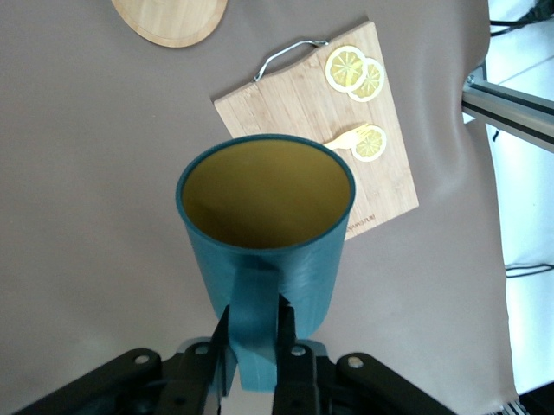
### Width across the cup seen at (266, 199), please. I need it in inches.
Just about 2.7in.

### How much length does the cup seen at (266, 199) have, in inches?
Maybe 4.4in.

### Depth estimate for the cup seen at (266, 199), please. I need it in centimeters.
I'd estimate 20.7cm.

